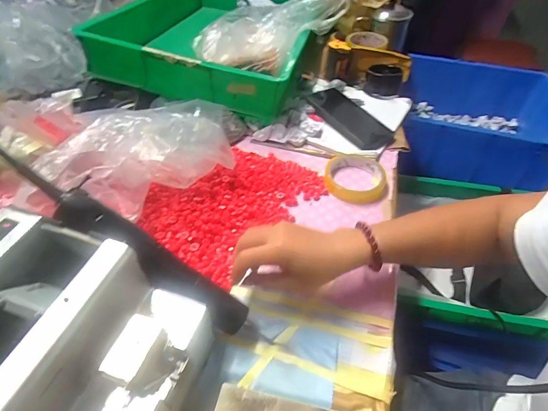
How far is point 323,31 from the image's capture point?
2.442 feet

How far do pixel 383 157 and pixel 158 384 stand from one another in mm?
460

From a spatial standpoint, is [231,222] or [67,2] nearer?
[231,222]

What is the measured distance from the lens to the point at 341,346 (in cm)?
35.4

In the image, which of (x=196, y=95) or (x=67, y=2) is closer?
(x=196, y=95)

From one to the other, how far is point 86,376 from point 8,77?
2.202 ft

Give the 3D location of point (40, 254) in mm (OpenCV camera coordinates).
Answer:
(-191, 40, 279)

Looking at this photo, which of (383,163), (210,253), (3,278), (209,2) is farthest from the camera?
(209,2)

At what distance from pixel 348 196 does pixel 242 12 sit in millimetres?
619

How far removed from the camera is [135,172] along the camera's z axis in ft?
1.407

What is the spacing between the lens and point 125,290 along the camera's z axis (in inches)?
10.84

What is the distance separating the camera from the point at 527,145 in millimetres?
980

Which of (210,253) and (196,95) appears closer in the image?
(210,253)

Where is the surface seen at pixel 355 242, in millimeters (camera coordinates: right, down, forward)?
(82, 38, 343)

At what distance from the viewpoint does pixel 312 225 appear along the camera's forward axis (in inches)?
18.41

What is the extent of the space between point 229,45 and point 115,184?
0.403 meters

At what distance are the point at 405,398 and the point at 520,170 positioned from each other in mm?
966

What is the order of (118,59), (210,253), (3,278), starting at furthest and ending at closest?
1. (118,59)
2. (210,253)
3. (3,278)

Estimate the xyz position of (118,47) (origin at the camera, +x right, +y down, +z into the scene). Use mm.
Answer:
(-270, -275, 592)

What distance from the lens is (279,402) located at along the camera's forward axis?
0.297 meters

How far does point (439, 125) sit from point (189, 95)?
2.286 ft

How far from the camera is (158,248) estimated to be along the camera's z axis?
1.062ft

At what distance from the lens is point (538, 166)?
1.018 metres
